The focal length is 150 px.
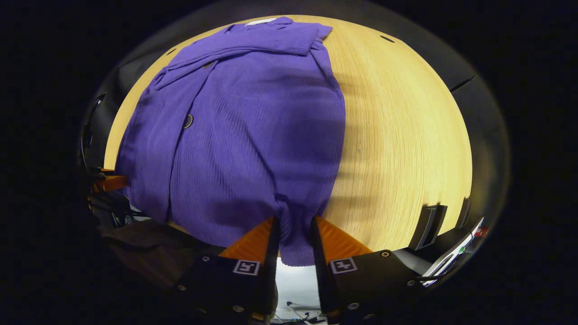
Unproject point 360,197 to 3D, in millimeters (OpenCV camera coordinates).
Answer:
(71, 34, 131)

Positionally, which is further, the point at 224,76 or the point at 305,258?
the point at 224,76

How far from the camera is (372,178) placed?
133 mm

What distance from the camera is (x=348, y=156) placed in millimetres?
136

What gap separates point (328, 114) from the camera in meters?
0.135

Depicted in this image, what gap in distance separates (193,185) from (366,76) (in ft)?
0.911

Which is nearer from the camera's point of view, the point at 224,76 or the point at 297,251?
the point at 297,251

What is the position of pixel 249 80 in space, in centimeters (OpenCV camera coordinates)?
(-4.8, -11.9, 14.1)

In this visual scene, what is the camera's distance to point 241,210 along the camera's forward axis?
13.1 centimetres

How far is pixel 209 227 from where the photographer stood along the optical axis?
0.426 ft

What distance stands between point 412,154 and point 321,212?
14.2 cm

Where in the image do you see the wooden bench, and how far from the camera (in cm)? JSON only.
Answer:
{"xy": [406, 135], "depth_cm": 13.7}

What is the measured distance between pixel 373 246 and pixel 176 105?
1.084 feet

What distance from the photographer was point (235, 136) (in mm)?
132

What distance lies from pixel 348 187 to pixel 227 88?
189 mm

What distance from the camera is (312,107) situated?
0.137 meters

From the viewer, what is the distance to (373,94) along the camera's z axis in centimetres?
14.5
